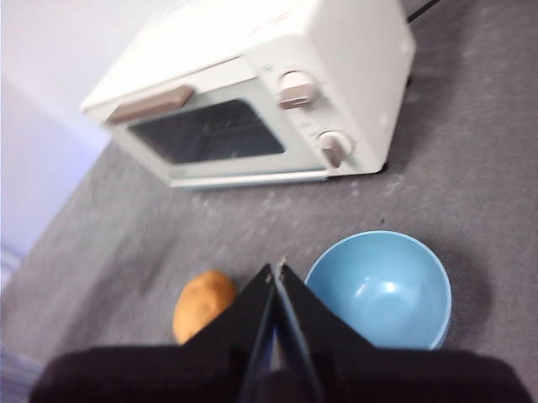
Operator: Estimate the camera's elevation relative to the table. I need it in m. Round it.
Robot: Approximately 0.32 metres.
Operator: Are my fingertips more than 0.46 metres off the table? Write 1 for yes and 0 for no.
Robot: 0.
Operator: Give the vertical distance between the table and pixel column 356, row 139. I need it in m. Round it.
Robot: Approximately 0.08 metres.
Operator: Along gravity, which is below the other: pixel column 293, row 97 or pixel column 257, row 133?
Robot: Pixel column 257, row 133.
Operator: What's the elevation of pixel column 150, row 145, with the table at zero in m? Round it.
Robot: Approximately 0.11 metres.
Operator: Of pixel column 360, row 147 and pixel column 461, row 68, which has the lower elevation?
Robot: Pixel column 461, row 68.
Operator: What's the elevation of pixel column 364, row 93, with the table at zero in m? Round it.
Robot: Approximately 0.11 metres.
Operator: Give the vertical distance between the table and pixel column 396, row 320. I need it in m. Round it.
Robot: Approximately 0.00 metres.
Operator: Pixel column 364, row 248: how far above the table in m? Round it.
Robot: Approximately 0.04 metres.
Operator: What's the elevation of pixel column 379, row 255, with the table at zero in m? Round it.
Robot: Approximately 0.03 metres.
